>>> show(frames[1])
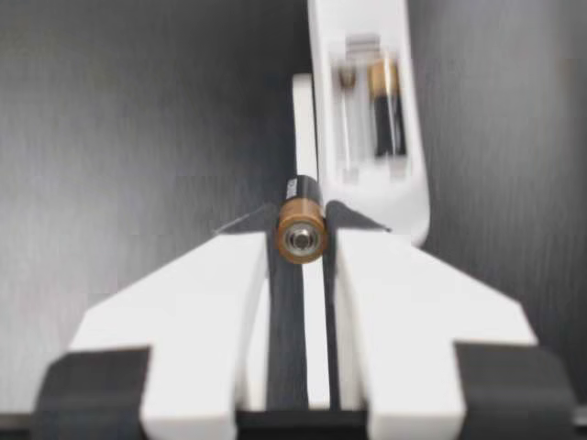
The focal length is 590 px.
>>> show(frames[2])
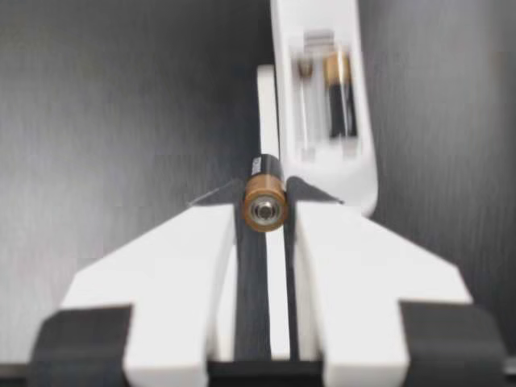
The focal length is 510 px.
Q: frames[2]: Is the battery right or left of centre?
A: right
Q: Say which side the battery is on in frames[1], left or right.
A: right
